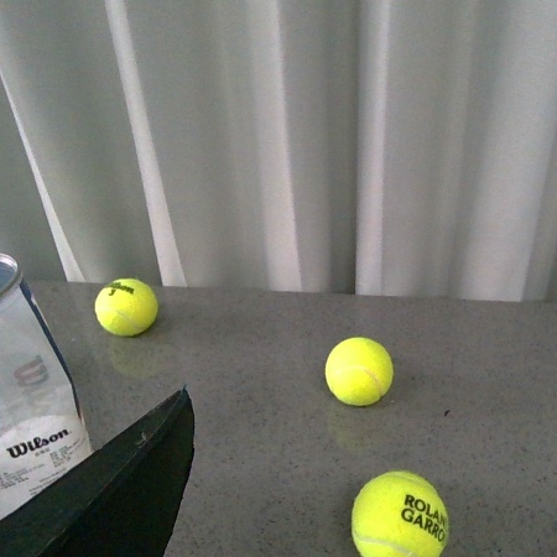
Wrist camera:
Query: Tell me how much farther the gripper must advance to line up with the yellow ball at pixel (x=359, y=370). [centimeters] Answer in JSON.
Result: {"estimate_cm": 29.3}
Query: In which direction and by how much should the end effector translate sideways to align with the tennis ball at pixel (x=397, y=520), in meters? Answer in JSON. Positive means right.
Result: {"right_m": 0.022}
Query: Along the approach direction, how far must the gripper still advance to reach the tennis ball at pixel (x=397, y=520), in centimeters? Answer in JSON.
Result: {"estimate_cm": 12.9}
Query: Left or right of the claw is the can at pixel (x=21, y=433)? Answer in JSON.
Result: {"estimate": "left"}
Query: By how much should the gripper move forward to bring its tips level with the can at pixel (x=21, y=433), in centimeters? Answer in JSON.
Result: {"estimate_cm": 11.7}
